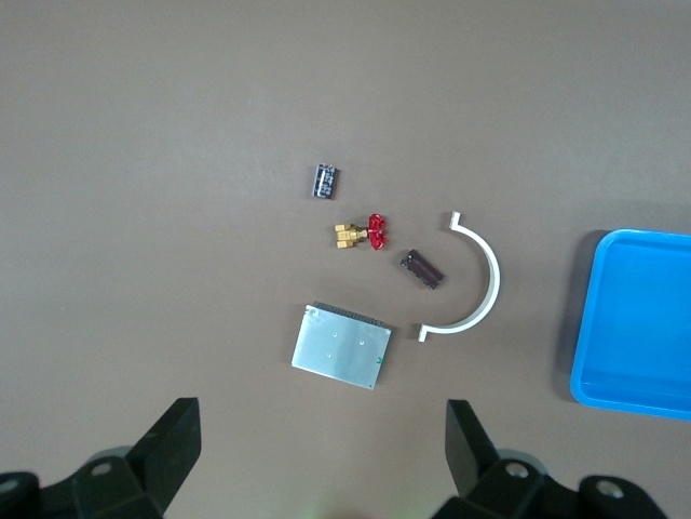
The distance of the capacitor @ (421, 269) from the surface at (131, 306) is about 471 mm.
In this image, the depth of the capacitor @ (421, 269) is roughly 611 mm.
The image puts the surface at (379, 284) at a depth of 641 mm.
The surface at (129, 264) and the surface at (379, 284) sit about 404 mm from each other.
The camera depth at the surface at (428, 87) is 596 mm.
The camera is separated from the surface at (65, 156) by 656 mm.
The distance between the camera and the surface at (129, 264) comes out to 671 mm.
